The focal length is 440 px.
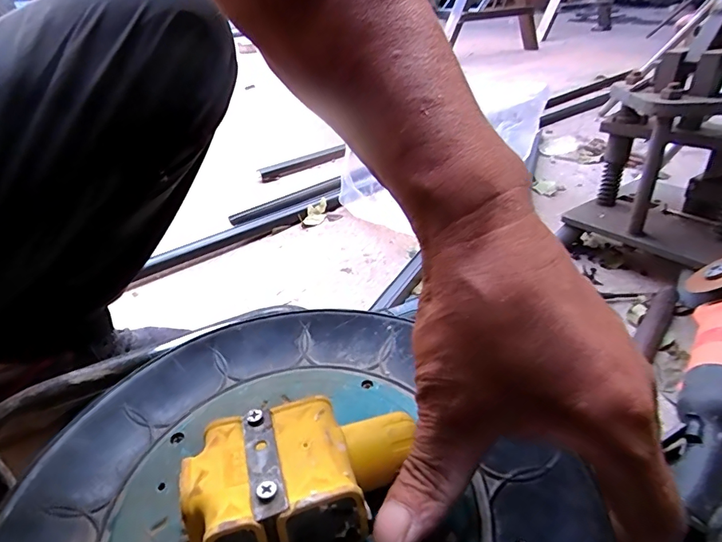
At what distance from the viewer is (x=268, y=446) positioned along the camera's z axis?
201 mm

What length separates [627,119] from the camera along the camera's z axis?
0.651 m

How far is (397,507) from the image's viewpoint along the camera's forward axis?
0.578 feet

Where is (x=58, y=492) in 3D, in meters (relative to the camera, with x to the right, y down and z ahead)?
(-0.152, 0.111, 0.217)

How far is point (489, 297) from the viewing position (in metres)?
0.165

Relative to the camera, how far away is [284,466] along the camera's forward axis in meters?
0.191

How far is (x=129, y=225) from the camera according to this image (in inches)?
17.04

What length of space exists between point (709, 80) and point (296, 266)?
2.048 feet

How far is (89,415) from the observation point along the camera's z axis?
0.834ft

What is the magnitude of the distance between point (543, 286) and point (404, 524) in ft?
0.346

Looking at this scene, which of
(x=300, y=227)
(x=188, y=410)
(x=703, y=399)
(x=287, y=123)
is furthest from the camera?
(x=287, y=123)

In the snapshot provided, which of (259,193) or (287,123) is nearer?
(287,123)

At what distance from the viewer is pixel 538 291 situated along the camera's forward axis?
6.51 inches

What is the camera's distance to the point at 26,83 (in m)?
0.317

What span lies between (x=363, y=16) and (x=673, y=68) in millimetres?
567

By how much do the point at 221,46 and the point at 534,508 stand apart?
0.401 meters

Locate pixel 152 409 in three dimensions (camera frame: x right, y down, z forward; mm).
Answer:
(-127, 84, 264)

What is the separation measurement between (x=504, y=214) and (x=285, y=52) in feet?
0.444

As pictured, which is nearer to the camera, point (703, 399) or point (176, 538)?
point (176, 538)

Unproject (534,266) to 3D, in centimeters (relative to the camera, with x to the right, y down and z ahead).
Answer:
(6.6, -0.2, 17.1)

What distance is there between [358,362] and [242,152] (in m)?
0.839

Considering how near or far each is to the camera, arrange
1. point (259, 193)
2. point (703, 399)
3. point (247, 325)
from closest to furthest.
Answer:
point (247, 325) → point (703, 399) → point (259, 193)
